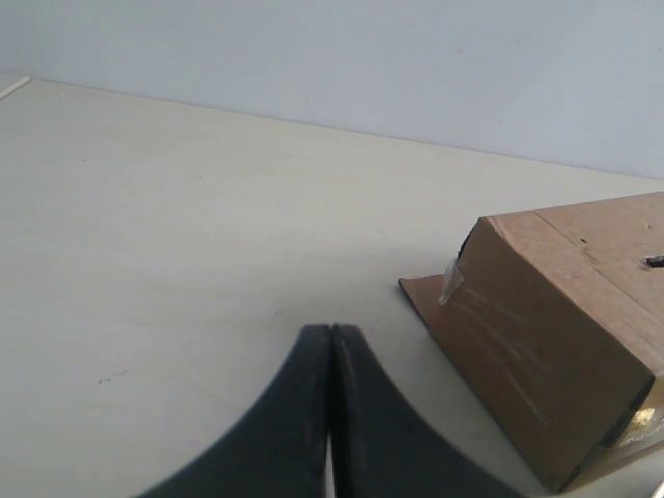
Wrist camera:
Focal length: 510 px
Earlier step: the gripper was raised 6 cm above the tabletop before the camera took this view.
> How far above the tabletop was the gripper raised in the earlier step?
The gripper was raised 6 cm above the tabletop.
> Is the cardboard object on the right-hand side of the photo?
Yes, it is.
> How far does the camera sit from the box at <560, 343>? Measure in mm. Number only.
278
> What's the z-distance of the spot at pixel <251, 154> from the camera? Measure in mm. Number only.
586
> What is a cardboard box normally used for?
It is normally used for storing or shipping things.
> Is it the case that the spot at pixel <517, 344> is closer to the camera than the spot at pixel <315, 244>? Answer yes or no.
yes
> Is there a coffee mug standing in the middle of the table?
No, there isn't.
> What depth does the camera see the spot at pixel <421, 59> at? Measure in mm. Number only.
618
